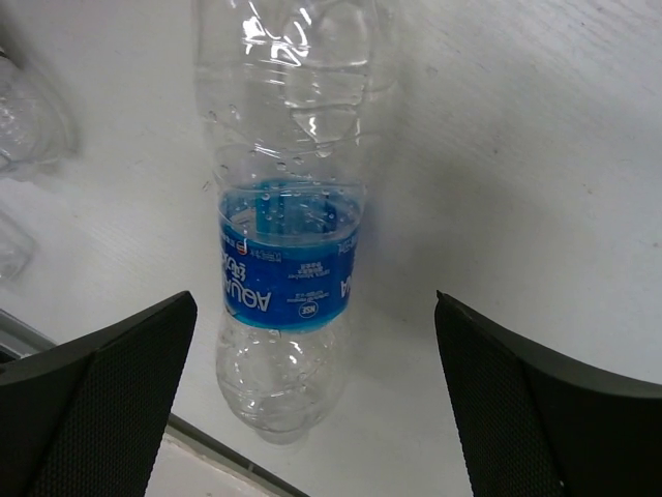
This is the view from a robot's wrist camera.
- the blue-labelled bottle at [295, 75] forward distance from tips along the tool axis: 9cm
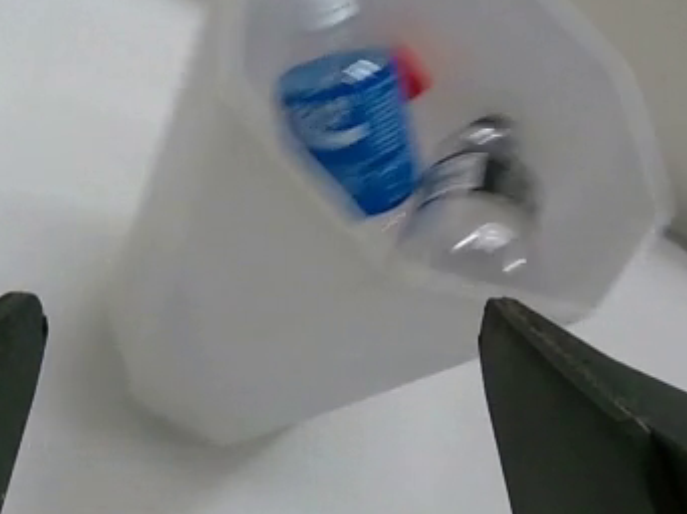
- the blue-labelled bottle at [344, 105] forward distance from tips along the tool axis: 19cm
